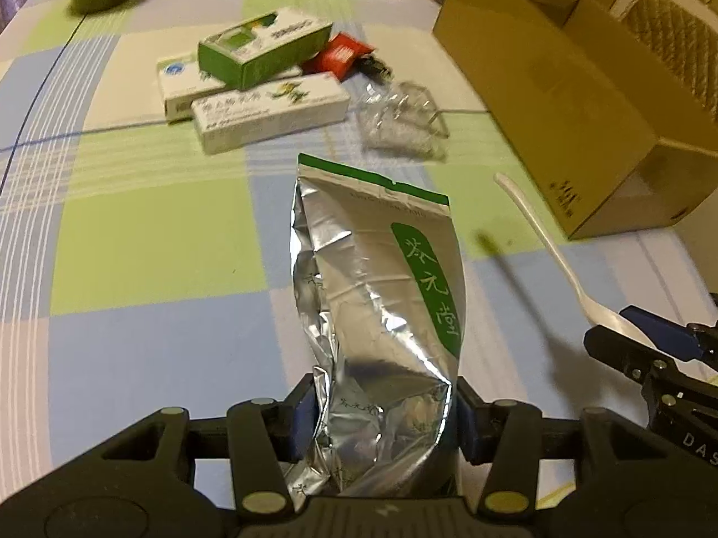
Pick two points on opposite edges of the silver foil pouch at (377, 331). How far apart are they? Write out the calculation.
Real span ~ 5.3 cm
Endpoints: (305, 330), (462, 333)
Apparent span = sqrt((462 - 305)**2 + (333 - 330)**2) = 157 px
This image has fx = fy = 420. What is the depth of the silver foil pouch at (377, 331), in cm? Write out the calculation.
Distance = focal length * real span / apparent span = 420 * 5.3 / 157 = 14.2 cm
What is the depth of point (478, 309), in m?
0.28
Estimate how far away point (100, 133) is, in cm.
26.9
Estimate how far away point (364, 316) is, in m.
0.13
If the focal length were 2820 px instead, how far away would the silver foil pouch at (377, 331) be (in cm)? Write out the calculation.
Distance = focal length * real span / apparent span = 2820 * 5.3 / 157 = 95.2 cm
